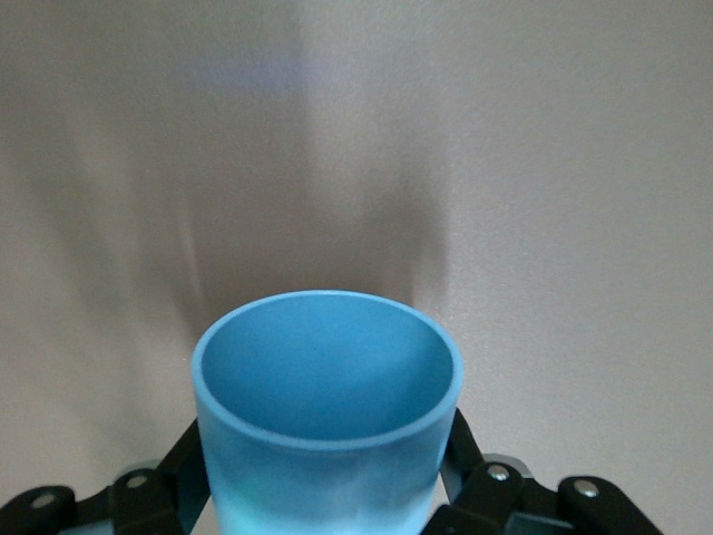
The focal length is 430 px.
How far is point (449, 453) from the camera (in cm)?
13.4
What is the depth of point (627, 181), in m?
0.179
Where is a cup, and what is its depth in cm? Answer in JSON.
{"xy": [328, 389], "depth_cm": 16.1}
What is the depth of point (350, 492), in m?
0.097
